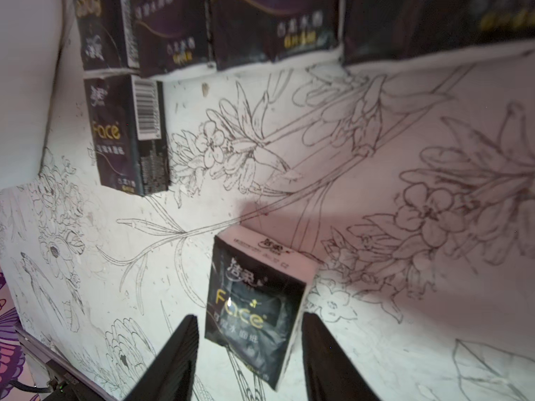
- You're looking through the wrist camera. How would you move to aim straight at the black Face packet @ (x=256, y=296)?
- Getting the TCP in line with the black Face packet @ (x=256, y=296) takes 0.2 cm right and 0.3 cm up.
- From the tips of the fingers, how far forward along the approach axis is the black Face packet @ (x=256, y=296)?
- Along the tool axis, the black Face packet @ (x=256, y=296) sits beyond the tool tip by 1.2 cm.
